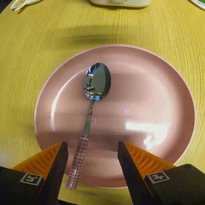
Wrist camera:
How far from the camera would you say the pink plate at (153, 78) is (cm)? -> Roughly 16 cm from the viewpoint.
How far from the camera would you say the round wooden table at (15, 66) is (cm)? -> Roughly 20 cm from the viewpoint.
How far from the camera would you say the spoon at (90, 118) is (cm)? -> Roughly 16 cm from the viewpoint.
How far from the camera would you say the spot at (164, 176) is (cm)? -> Roughly 7 cm from the viewpoint.
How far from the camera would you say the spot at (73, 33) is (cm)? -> Roughly 19 cm from the viewpoint.
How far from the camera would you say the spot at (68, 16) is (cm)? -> Roughly 20 cm from the viewpoint.
